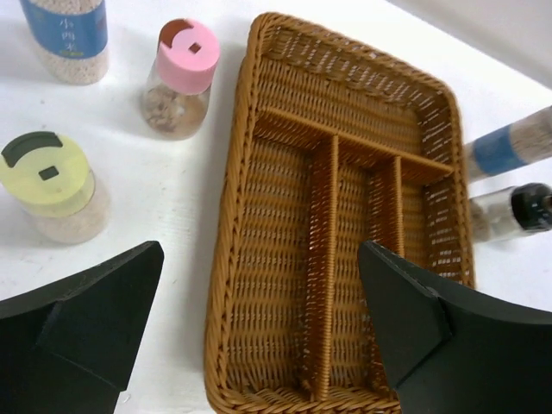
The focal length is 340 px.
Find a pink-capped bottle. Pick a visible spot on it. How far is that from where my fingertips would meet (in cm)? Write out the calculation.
Where the fingertips would meet: pixel (258, 249), depth: about 14.9 cm
Pink-capped bottle: pixel (175, 98), depth: about 28.5 cm
Forward = object depth - fingertip depth = 28.5 - 14.9 = 13.6 cm
Right of the fingertips: about -7.5 cm
Down from the fingertips: about -11.3 cm
Total distance = sqrt(forward^2 + right^2 + down^2) = sqrt(13.6^2 + (-7.5)^2 + (-11.3)^2) = 19.2 cm
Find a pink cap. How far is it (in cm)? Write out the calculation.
Position in the image: (188, 51)
Edges: (183, 93), (192, 20)
Size in the image = sqrt((192 - 183)^2 + (93 - 20)^2) = 74 px
True size: about 5.6 cm
Distance from the camera = focal length * true size / size in the image = 340 * 5.6 / 74 = 25.7 cm
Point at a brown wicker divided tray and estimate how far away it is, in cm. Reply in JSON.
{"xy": [346, 154], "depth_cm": 38.7}
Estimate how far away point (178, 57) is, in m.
0.251
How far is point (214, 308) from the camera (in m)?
0.266
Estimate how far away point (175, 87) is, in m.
0.271
